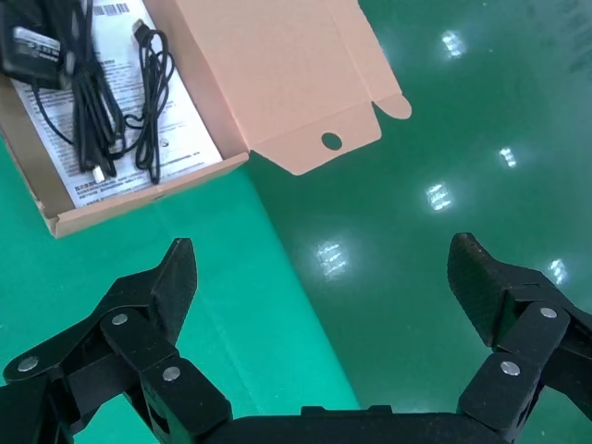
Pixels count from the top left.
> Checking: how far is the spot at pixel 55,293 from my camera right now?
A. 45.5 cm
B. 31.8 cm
B
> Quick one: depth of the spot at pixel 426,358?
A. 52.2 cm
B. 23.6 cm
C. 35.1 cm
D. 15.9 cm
A
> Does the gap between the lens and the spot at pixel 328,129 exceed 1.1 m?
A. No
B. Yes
A
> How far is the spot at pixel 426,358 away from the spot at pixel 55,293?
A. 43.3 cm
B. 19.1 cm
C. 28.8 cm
A
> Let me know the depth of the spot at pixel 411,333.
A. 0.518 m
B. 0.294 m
A
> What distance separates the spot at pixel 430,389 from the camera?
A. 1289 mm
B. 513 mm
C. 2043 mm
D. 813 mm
B
